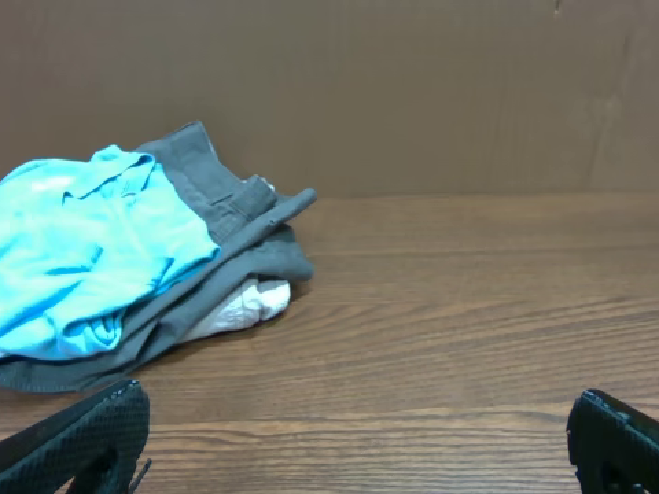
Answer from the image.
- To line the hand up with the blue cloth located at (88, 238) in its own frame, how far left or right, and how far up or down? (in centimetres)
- 20.7 centimeters to the left, 6.9 centimeters down
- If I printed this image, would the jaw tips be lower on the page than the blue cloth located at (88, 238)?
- yes
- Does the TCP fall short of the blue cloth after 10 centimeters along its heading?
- yes
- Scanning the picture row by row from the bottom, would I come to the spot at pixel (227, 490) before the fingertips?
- yes
